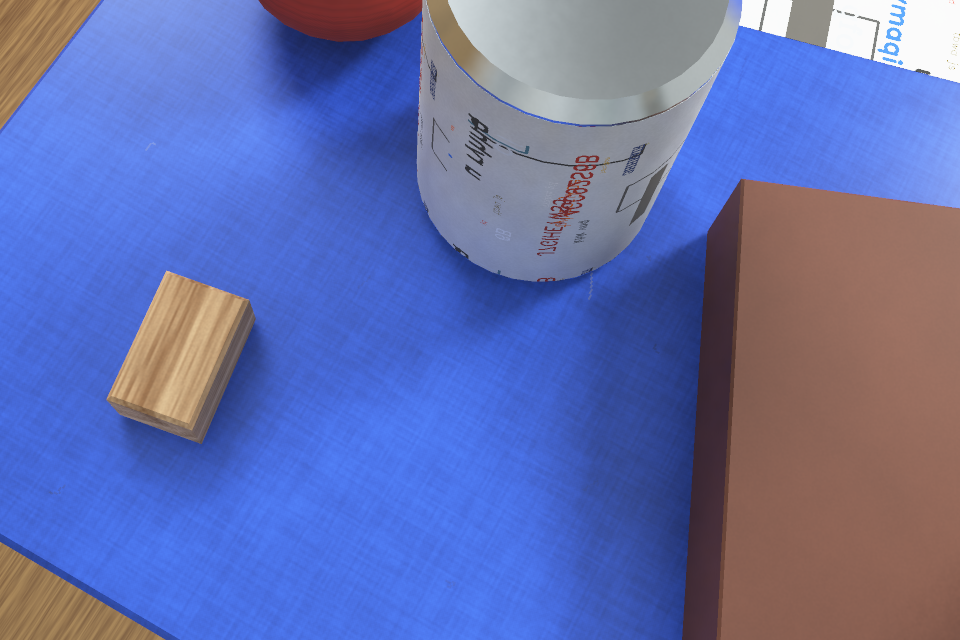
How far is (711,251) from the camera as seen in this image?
36.8 centimetres

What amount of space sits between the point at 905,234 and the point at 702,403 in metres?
0.073

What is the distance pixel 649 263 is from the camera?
14.74 inches

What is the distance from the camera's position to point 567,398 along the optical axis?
359 millimetres

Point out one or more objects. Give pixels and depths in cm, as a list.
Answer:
- can [558, 122]: 26.9 cm

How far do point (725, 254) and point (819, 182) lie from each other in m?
0.059

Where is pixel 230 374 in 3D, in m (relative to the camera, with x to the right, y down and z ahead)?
(-0.072, 0.016, 0.352)

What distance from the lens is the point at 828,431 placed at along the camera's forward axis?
1.046 feet

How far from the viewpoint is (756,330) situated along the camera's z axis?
0.326 meters

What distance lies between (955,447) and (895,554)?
3.4cm

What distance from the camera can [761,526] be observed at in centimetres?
31.0

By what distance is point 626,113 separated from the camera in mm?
269

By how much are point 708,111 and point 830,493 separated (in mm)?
138

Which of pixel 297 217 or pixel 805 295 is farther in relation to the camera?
pixel 297 217

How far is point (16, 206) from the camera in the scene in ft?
1.203

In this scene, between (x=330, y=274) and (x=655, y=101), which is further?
(x=330, y=274)

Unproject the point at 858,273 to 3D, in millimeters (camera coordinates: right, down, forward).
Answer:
(104, -13, 333)
